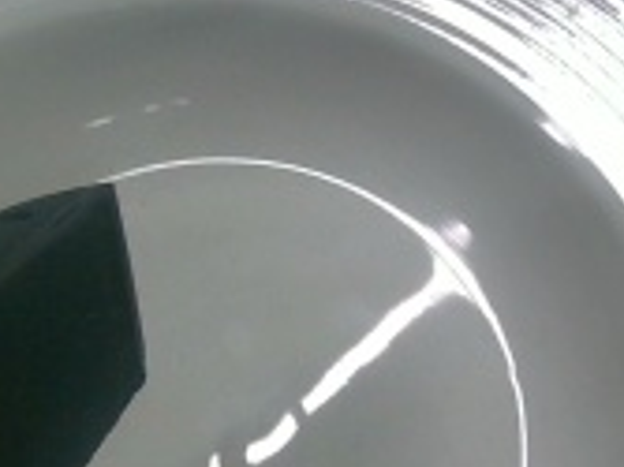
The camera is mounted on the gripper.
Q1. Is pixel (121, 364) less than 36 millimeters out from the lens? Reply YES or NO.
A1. NO

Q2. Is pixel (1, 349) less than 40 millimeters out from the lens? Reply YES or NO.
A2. NO

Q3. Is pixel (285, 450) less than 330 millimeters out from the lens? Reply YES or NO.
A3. YES

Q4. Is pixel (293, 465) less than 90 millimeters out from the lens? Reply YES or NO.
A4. NO

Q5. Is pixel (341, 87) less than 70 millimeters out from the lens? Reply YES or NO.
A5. NO

